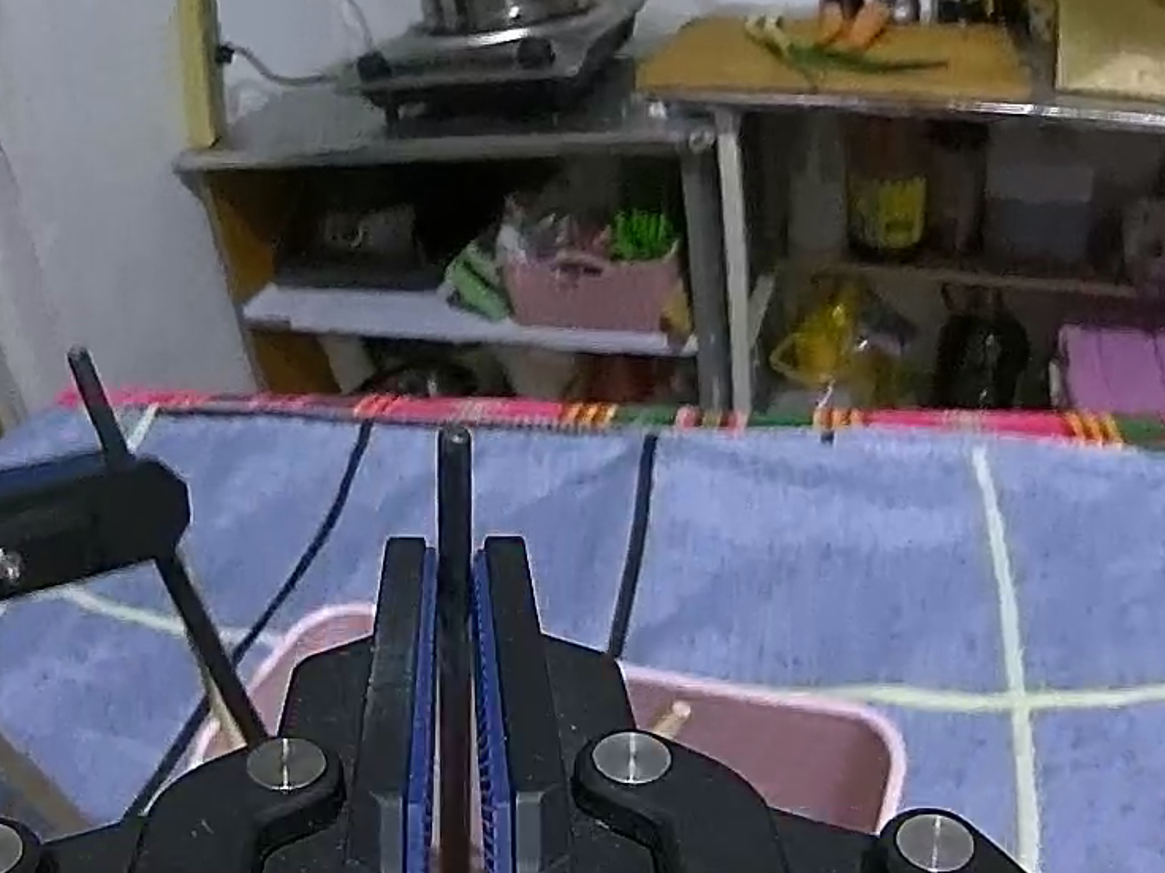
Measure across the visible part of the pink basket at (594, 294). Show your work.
Physical span ≈ 21.6 cm
Edges: (510, 301), (677, 289)
Apparent span = √((677 − 510)² + (301 − 289)²) = 167 px
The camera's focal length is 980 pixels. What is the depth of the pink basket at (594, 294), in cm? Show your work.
Depth = focal length × physical span ÷ apparent span = 980 × 21.6 ÷ 167 = 126.8 cm
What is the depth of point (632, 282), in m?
1.16
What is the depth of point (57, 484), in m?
0.15
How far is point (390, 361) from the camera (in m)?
1.59
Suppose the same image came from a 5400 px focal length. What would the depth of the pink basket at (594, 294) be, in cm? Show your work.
Depth = focal length × physical span ÷ apparent span = 5400 × 21.6 ÷ 167 = 698.4 cm
